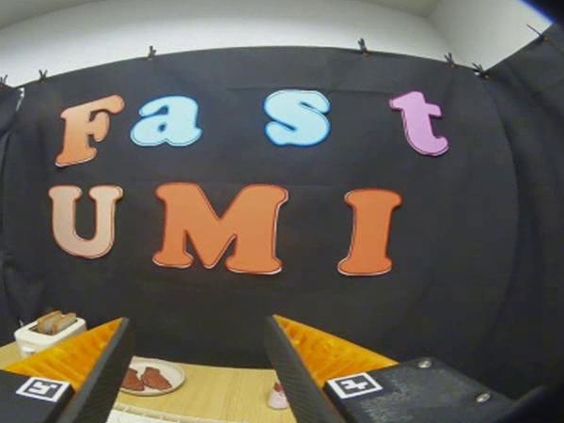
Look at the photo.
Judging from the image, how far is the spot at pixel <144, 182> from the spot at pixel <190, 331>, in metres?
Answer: 0.472 m
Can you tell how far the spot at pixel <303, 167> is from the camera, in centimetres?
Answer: 75.9 cm
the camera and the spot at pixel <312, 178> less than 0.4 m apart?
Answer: nope
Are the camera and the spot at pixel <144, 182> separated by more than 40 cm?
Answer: yep
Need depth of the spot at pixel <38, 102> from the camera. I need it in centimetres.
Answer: 76.8 cm
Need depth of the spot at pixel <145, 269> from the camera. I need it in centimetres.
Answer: 73.4 cm
